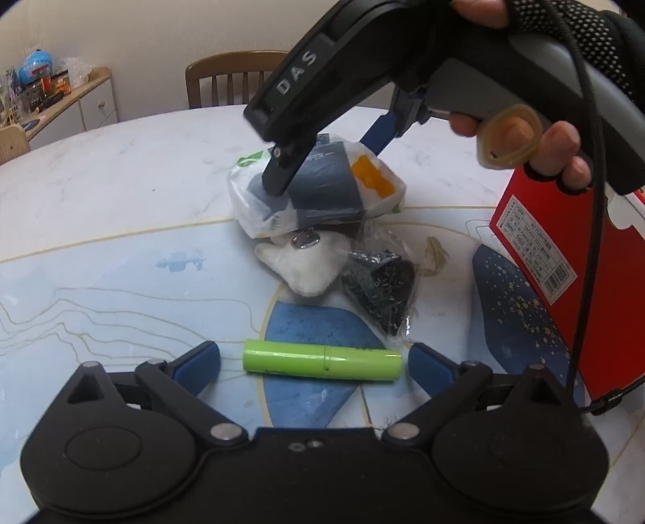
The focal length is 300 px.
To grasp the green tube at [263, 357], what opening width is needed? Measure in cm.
approx. 1.7 cm

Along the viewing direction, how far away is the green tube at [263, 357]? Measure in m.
approx. 0.143 m

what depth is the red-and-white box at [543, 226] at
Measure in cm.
approx. 19.5 cm

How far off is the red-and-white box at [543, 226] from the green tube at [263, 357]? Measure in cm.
approx. 23.6 cm

